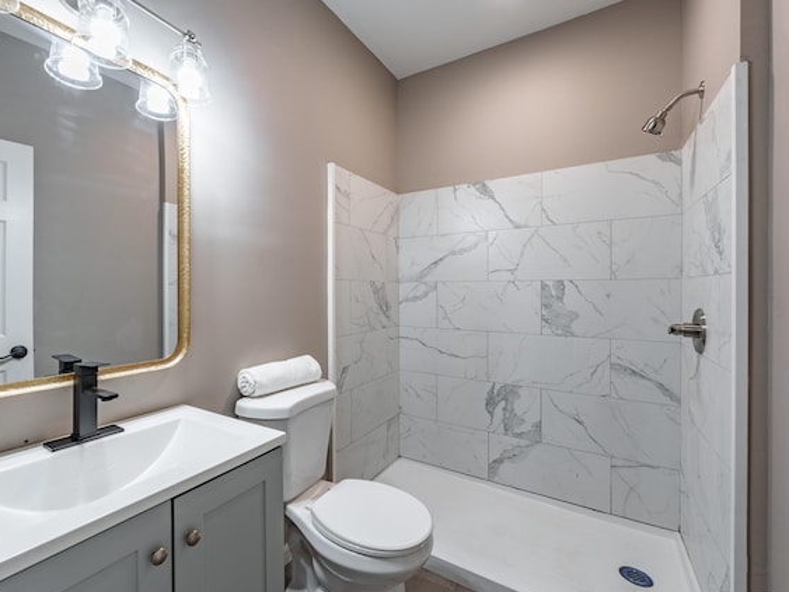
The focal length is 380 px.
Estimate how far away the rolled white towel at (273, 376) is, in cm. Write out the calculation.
Edge pixels: (236, 386), (320, 365)
Real size ~ 34.4 cm
Apparent size = sqrt((320 - 236)**2 + (386 - 365)**2) = 87 px
Depth = focal length * real size / apparent size = 380 * 34.4 / 87 = 150.3 cm
